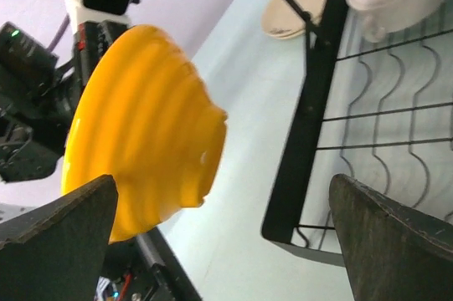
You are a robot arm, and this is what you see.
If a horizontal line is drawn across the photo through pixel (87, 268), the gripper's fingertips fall above it.
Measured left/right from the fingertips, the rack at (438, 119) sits 0.198 metres to the right.
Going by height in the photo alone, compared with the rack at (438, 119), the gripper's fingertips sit lower.
